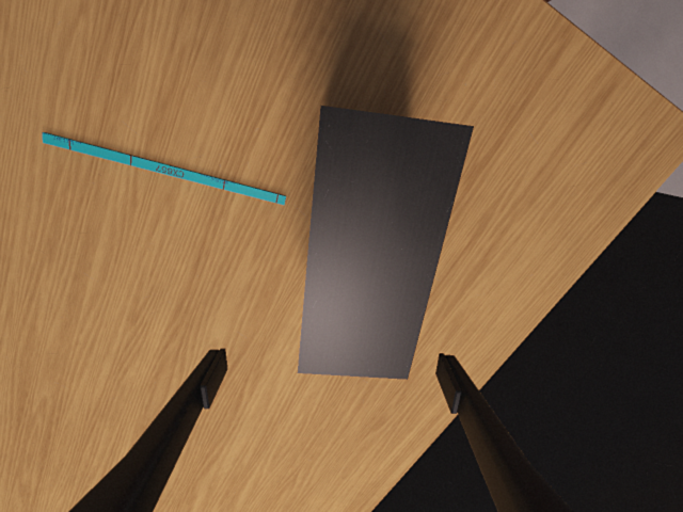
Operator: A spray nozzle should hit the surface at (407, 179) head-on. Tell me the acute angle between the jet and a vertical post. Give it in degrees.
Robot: 0
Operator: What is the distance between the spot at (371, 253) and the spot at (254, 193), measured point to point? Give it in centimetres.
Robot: 15.9
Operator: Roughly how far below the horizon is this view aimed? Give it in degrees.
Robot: 67
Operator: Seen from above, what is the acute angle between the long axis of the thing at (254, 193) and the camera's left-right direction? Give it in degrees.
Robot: 16
